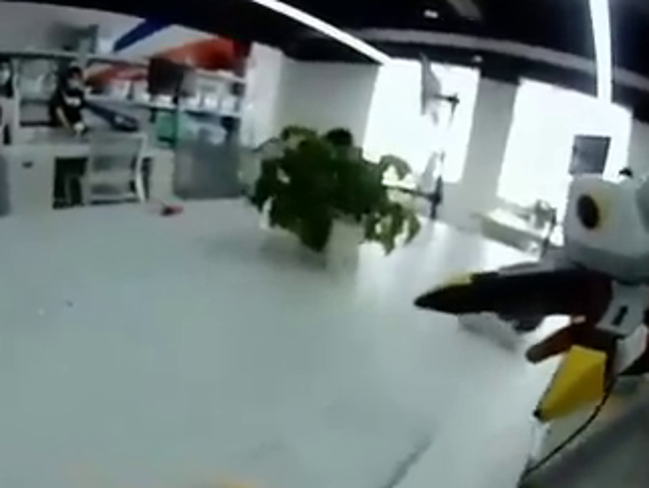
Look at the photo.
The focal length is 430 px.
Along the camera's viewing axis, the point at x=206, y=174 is 3.078m out.
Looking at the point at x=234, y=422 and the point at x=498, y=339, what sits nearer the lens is the point at x=234, y=422.
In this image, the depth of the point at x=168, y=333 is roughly 0.519m.
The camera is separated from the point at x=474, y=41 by 4.812m.
